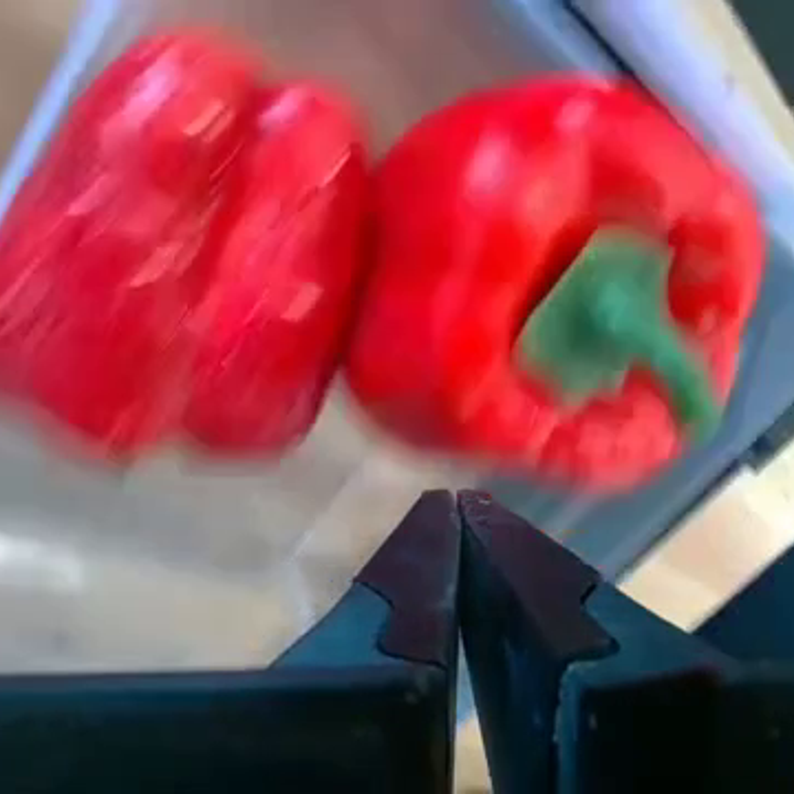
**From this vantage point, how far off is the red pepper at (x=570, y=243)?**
Around 112 mm

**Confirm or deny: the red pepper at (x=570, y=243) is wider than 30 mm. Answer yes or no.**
Yes

